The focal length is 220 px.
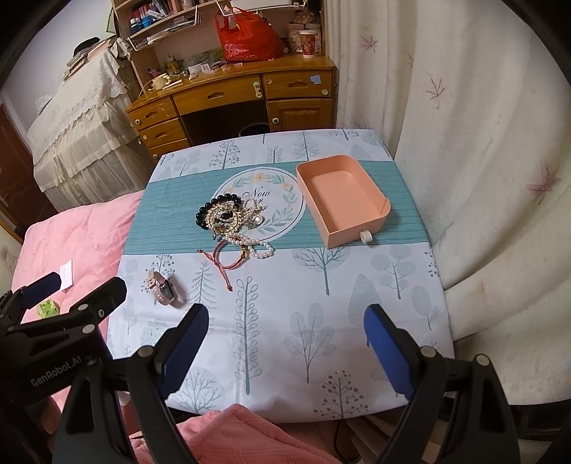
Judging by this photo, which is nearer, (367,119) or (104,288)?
(104,288)

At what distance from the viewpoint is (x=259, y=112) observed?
1289 mm

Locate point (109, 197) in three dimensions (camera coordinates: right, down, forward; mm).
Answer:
(-1440, -391, 1308)

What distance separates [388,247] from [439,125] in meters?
0.24

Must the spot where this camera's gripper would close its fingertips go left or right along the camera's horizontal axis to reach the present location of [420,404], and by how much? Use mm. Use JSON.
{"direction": "right", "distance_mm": 42}

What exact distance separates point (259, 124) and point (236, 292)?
4.474ft

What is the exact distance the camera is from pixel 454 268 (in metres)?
0.29

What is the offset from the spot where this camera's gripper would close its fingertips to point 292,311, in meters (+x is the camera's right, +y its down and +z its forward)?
(0.008, 0.065, 0.197)

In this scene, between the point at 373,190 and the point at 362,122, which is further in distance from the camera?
the point at 362,122

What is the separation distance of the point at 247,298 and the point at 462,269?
359 mm

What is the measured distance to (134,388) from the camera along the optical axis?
0.163 ft

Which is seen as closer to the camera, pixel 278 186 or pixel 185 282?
pixel 185 282

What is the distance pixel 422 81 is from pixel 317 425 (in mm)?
588

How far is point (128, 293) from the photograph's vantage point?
363 mm

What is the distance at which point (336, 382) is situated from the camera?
0.27 metres

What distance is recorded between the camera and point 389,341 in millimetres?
83

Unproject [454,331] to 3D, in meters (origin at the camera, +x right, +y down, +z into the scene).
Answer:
(0.283, 0.145, 0.268)

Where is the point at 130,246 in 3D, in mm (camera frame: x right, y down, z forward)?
(-368, 3, 420)

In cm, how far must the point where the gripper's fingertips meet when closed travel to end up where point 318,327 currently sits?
20.6

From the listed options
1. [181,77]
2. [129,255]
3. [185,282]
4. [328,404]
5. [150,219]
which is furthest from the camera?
[181,77]

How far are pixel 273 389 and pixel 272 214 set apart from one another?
0.31 metres

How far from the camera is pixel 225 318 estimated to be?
329mm

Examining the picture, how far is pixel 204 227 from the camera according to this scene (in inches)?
16.27

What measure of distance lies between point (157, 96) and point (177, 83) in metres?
0.15

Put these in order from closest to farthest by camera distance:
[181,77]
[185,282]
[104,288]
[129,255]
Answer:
1. [104,288]
2. [185,282]
3. [129,255]
4. [181,77]

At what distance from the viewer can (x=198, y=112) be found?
1110 millimetres

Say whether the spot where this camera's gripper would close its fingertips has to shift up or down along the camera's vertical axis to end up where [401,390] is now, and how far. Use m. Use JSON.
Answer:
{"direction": "down", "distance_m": 0.022}
